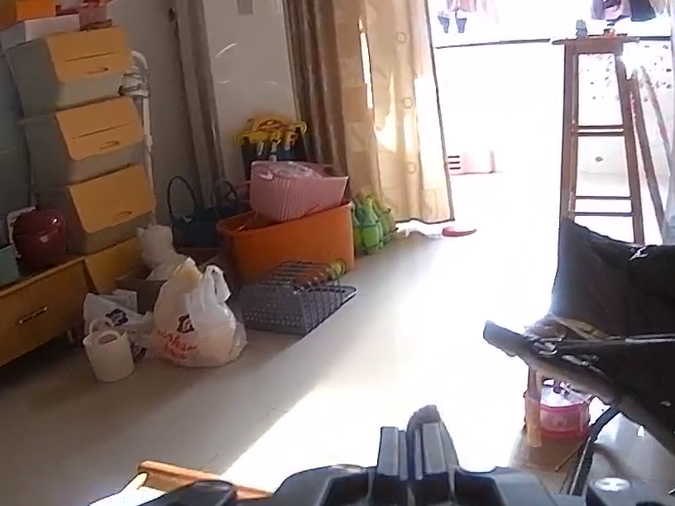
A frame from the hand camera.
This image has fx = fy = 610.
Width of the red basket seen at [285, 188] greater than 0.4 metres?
No
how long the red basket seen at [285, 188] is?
Around 0.37 metres
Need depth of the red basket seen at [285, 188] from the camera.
Around 2.19 metres
